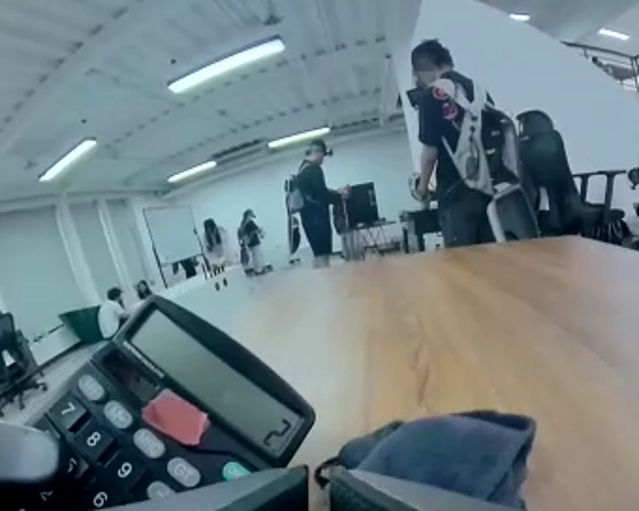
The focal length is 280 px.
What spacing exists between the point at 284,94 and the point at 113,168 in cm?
326.5

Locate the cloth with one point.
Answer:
(455, 449)

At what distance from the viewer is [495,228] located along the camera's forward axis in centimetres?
131.7

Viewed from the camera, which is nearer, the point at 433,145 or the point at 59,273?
the point at 433,145

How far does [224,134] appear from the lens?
5.16 meters

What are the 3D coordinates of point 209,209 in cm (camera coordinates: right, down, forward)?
(-222.9, -100.3, 576.0)

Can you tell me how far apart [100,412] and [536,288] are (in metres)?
0.54

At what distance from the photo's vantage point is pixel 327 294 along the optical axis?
59.1cm

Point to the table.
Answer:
(624, 350)

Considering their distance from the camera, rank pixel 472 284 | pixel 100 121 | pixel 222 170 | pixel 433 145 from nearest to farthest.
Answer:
1. pixel 472 284
2. pixel 433 145
3. pixel 100 121
4. pixel 222 170

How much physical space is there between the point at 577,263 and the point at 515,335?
1.282 ft

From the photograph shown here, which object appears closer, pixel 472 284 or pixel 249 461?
pixel 249 461

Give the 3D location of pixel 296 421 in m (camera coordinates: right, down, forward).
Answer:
(-0.012, 0.084, 0.127)

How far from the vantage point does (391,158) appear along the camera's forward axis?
5693mm

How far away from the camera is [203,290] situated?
2911 mm

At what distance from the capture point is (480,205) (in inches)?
53.02

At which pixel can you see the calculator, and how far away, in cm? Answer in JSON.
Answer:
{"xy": [213, 372], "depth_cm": 13.2}

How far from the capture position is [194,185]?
229.94 inches

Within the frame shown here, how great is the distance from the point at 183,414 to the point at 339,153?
237.21 inches

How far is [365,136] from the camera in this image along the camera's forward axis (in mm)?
5690
